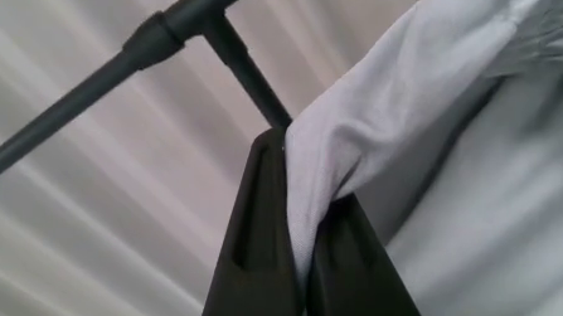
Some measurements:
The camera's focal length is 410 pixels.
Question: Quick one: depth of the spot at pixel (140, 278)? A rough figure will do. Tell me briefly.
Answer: Relative to the camera, the spot at pixel (140, 278) sits at a depth of 124 centimeters.

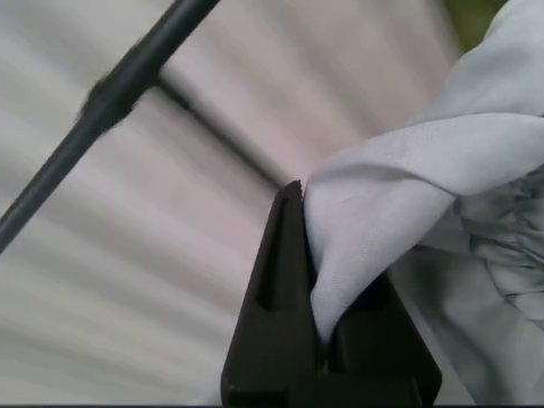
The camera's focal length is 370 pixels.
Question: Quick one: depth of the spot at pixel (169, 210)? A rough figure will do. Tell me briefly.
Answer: Relative to the camera, the spot at pixel (169, 210) sits at a depth of 111 centimeters.

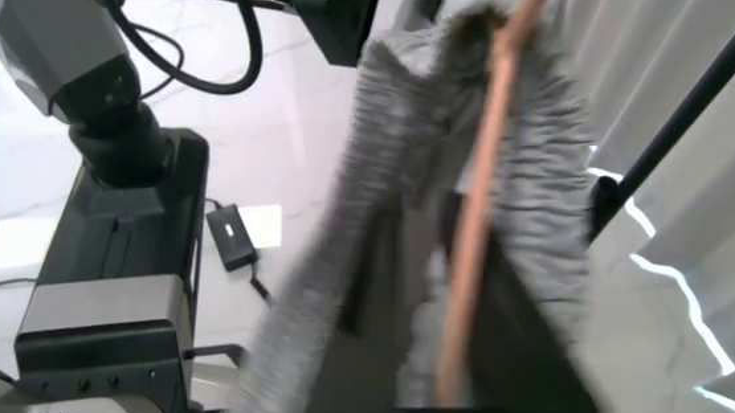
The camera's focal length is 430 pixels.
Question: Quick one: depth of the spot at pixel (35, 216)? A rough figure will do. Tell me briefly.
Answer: Relative to the camera, the spot at pixel (35, 216) sits at a depth of 133 centimeters.

